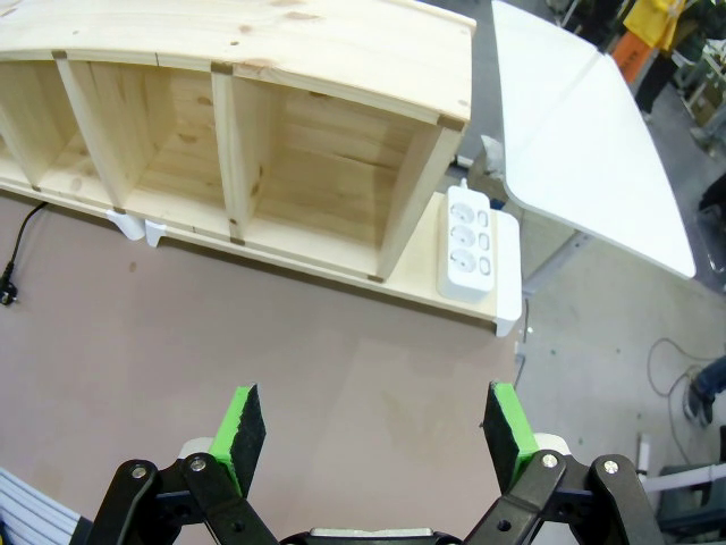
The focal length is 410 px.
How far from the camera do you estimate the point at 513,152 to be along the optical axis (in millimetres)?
846

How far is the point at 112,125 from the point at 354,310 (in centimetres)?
41.2

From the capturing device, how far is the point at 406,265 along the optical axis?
572 millimetres

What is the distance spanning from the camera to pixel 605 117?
3.485 feet

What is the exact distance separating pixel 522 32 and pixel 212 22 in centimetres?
134.7

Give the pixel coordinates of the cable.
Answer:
(19, 240)

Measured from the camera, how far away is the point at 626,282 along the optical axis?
1.965 meters

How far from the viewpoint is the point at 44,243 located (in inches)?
20.54

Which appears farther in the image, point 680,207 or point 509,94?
point 680,207

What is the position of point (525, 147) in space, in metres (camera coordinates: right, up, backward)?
(0.377, 0.312, -0.871)

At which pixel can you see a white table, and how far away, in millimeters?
(579,126), 987 millimeters

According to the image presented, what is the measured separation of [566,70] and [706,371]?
5.593 feet

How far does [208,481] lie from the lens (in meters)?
0.087

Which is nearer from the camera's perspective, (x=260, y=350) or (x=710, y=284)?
(x=260, y=350)

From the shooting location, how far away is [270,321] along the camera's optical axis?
21.57 inches

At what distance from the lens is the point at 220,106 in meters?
0.328

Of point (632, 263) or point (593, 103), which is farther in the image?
point (632, 263)

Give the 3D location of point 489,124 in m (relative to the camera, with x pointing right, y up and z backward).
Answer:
(0.765, 0.954, -2.297)

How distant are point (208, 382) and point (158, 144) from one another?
36.0 cm
